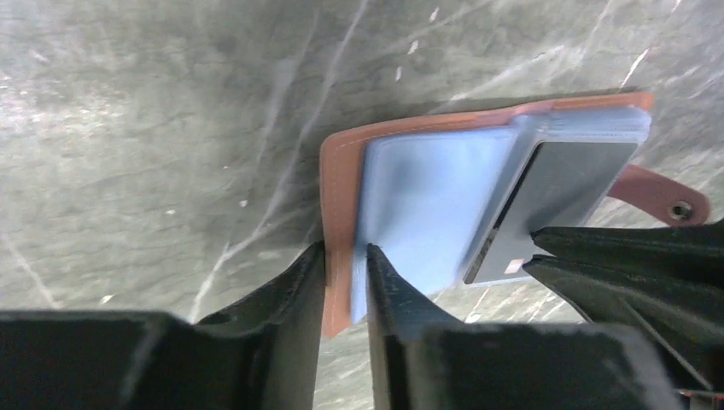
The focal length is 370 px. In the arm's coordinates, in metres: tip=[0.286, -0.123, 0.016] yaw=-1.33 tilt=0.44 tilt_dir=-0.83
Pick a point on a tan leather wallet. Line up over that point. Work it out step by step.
Tan leather wallet: at (645, 188)
Where the gripper would land: (345, 250)
Offset right in the image ~ 0.162 m
Offset up in the image ~ -0.004 m
Image right, in the arm's axes = (cos(yaw), sin(yaw)) = (cos(-1.33), sin(-1.33)) = (0.238, -0.971)
Image up, in the arm's axes = (-sin(yaw), cos(yaw)) = (0.971, 0.238)
Move = offset right * image right + offset up * image up = 0.162 * (0.238, -0.971) + (-0.004) * (0.971, 0.238) = (0.035, -0.158) m
Target = tip + move = (0.286, -0.123) + (0.035, -0.158) = (0.321, -0.281) m
Length of the move = sqrt(0.035**2 + (-0.158)**2) = 0.162 m
Lined up to begin with (within 0.02 m)? 0.162 >= 0.02, so no
